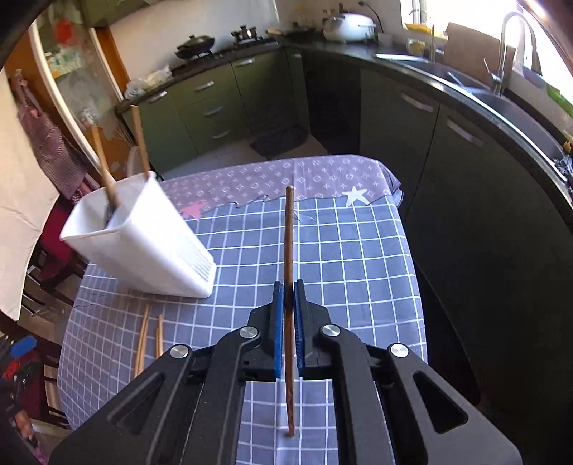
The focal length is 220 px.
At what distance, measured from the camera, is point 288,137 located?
1676mm

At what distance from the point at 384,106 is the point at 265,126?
1206 millimetres

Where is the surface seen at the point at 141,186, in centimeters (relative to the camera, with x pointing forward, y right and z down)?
(16.6, -13.0, -4.5)

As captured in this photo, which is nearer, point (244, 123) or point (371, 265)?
point (371, 265)

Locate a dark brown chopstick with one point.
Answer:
(289, 250)

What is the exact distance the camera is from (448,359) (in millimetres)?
627

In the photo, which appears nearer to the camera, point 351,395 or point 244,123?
point 351,395

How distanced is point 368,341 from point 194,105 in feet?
5.579

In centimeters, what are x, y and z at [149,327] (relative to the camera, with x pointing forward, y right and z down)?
(24.3, -18.6, 12.6)

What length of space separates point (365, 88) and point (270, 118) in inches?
42.29

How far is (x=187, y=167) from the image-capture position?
1.697 meters

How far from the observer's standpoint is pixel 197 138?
152.5 cm

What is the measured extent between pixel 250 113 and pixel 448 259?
1.608m

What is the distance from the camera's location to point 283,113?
1600 millimetres

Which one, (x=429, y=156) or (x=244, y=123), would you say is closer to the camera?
(x=429, y=156)

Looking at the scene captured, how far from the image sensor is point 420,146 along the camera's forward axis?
0.574 m

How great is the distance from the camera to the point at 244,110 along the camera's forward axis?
1.476m

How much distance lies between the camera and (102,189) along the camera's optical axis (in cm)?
17.6
